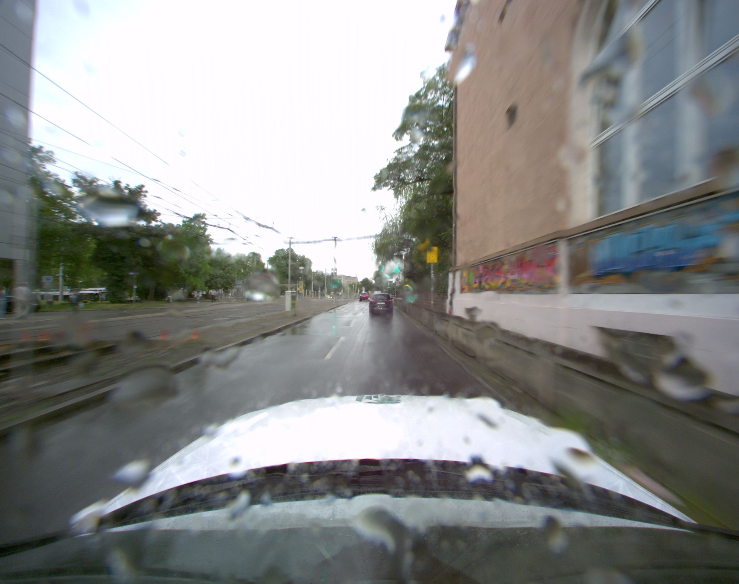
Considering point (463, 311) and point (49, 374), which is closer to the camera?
point (49, 374)

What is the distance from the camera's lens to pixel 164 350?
821 centimetres

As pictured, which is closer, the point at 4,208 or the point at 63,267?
the point at 4,208

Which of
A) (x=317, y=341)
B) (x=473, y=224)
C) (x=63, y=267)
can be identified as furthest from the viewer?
(x=63, y=267)

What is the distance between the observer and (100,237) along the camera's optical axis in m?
28.6

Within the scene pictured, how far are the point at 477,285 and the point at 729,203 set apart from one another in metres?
7.86

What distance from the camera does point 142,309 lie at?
27.5 meters

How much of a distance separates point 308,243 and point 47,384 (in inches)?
896

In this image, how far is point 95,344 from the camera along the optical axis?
26.1ft

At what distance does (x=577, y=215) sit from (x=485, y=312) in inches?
191

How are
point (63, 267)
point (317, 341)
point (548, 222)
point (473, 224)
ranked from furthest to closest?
point (63, 267) > point (473, 224) > point (317, 341) > point (548, 222)

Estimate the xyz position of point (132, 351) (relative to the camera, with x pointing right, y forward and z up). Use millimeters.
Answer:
(-6741, 7682, -1671)

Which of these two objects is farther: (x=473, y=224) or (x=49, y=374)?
(x=473, y=224)

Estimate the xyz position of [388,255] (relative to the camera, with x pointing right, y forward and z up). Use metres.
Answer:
(1.48, 29.99, 3.70)

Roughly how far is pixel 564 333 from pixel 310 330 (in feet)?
29.4

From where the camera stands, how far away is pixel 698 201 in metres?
3.62

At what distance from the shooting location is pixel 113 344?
8053mm

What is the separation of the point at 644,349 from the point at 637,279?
1130mm

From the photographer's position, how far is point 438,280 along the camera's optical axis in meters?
19.0

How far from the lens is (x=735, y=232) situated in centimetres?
324

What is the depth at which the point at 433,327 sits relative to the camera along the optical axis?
10.1 meters

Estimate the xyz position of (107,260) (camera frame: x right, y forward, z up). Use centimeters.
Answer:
(-2772, 2868, 305)

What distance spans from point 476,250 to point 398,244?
2000 centimetres
